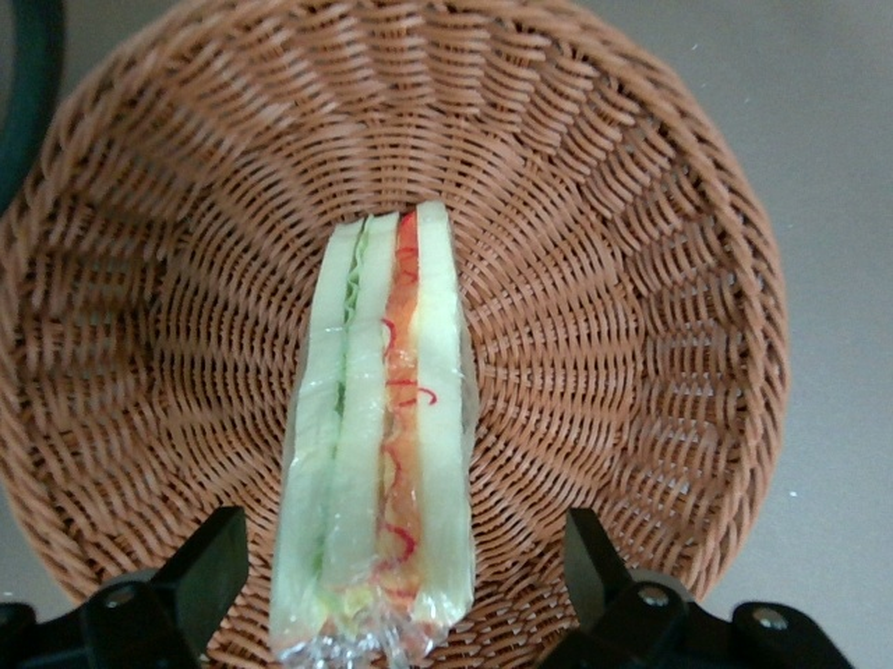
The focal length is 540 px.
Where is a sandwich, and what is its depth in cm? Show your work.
Location: (380, 432)
Opposite edges: (287, 434), (473, 436)
Span in pixels = sqrt((473 - 287)**2 + (436 - 434)**2) = 186 px
Physical span ~ 5.5 cm
Distance = focal length * physical span / span in pixels = 540 * 5.5 / 186 = 16.0 cm
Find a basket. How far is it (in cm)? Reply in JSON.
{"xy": [614, 349], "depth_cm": 23.5}
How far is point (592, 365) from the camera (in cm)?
23.4
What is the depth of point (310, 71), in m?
0.205
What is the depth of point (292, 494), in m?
0.145
